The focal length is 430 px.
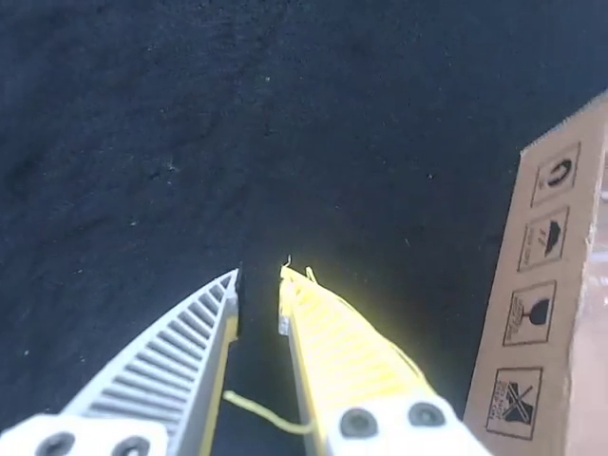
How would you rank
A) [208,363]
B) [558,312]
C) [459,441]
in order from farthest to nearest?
[558,312], [208,363], [459,441]

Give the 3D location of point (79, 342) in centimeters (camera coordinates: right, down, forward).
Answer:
(-7.2, 4.0, 14.6)

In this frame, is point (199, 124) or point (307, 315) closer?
point (307, 315)

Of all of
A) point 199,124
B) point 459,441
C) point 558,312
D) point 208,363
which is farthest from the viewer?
point 199,124

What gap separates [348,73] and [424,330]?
12.3 centimetres

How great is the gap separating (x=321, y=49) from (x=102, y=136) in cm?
10.9

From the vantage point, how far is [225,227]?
0.557ft

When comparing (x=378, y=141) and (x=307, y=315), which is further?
(x=378, y=141)

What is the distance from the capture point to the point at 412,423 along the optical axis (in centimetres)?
7.7

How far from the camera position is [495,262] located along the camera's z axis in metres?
0.189

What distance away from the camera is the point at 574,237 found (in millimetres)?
148

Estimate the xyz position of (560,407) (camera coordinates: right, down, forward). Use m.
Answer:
(0.075, 0.051, 0.120)

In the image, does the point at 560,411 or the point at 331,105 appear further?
the point at 331,105

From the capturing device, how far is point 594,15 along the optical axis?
265mm

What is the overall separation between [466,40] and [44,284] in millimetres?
231

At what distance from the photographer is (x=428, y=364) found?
16.7 centimetres

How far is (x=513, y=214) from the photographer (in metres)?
0.194

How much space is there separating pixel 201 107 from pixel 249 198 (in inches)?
1.80

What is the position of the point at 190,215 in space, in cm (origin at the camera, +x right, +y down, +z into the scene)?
(-4.0, -0.3, 16.9)

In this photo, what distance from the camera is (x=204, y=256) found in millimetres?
164

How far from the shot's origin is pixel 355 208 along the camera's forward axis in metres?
0.184

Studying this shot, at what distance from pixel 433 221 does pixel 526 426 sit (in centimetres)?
8.7

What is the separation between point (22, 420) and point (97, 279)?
0.048m
